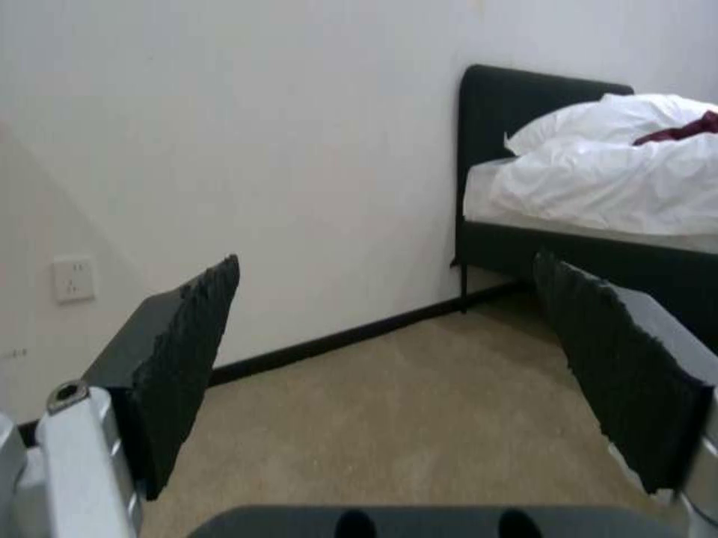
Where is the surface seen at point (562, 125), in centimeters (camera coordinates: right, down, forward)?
(83.0, -45.1, 149.4)

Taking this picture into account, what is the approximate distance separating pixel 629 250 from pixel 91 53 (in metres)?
1.57

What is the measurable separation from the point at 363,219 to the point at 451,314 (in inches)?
22.60

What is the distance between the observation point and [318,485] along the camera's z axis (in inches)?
32.72

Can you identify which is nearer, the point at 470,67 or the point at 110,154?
the point at 110,154

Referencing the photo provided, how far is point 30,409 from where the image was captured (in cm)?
98.6

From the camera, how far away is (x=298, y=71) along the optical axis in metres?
1.25

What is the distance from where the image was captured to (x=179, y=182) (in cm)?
110.9

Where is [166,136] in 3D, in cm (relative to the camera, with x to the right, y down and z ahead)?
(-58.0, -30.1, 107.7)

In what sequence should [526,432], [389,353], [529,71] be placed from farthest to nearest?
[529,71]
[389,353]
[526,432]

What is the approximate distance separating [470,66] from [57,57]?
1490mm

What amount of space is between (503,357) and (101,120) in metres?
1.39

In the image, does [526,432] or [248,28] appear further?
[248,28]

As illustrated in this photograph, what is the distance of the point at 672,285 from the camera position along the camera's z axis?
100.5 centimetres

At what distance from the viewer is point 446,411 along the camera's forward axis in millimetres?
1055

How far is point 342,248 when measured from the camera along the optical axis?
1.42 metres

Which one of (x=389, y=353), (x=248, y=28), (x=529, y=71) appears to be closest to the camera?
(x=248, y=28)

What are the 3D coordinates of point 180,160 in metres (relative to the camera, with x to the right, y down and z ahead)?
(-0.550, -0.253, 1.103)

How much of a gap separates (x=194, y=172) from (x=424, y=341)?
0.95 metres

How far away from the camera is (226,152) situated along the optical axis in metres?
1.17

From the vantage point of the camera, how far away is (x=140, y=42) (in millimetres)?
1013

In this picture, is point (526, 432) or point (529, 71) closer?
point (526, 432)

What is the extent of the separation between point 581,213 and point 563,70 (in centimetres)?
113.6
